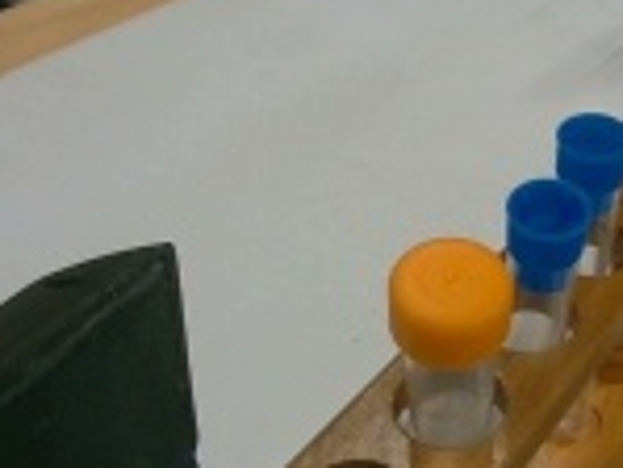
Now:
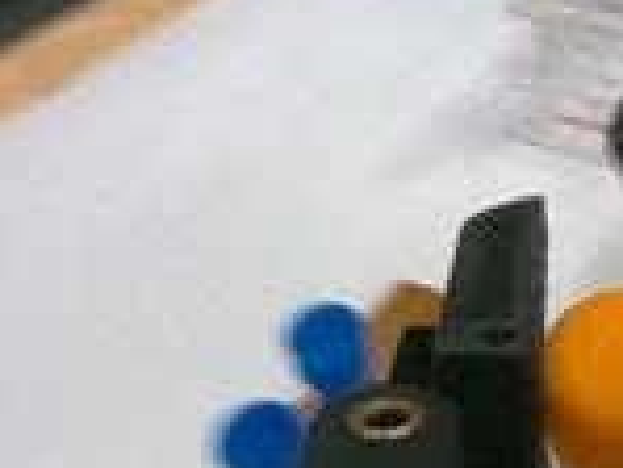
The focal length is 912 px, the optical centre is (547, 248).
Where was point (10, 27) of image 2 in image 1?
out of view
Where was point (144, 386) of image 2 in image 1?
[303, 246]
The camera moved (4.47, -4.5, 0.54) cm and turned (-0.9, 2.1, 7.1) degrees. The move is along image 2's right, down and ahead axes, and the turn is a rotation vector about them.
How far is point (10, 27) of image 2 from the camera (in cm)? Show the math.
Same point in image 1: out of view, so can't triangulate
Depth by eye ≈ 184.7 cm
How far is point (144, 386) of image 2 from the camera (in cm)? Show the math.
Same point in image 1: (303, 246)
Lens distortion: small
Corrected for the turn = (303, 246) rotated by (0.9, -2.1, -7.1) degrees = (268, 264)
Parallax in x = 268 - 144 = 124 px
Pixels from centre = 268 - 547 = -279 px
Depth = (focal length * move right - pixels from centre * move ahead) / parallax = (912 * 4.47 - (-279) * 0.54) / 124 = (4076.64 - (-150.66)) / 124 = 4227.3 / 124 = 34.1 cm
